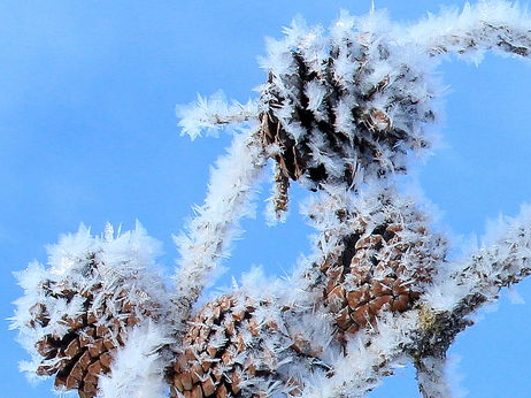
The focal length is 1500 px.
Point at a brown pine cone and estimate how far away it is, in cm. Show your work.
Position in the image: (86, 306)
Edge pixels: (40, 375), (139, 228)
Size in the image = sqrt((139 - 40)^2 + (375 - 228)^2) = 177 px
True size: about 5.5 cm
Depth = focal length * true size / size in the image = 1500 * 5.5 / 177 = 46.6 cm
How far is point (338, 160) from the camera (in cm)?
44.4
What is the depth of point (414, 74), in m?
0.442
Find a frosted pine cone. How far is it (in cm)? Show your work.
Position in the image: (345, 102)
Edge pixels: (262, 130), (428, 73)
Size in the image = sqrt((428 - 262)^2 + (130 - 73)^2) = 176 px
True size: about 5.2 cm
Depth = focal length * true size / size in the image = 1500 * 5.2 / 176 = 44.3 cm
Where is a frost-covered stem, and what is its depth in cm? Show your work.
Position in the image: (216, 215)
Edge pixels: (179, 303), (255, 132)
Size in the image = sqrt((255 - 179)^2 + (303 - 132)^2) = 187 px
True size: about 5.8 cm
Depth = focal length * true size / size in the image = 1500 * 5.8 / 187 = 46.5 cm
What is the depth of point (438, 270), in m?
0.425
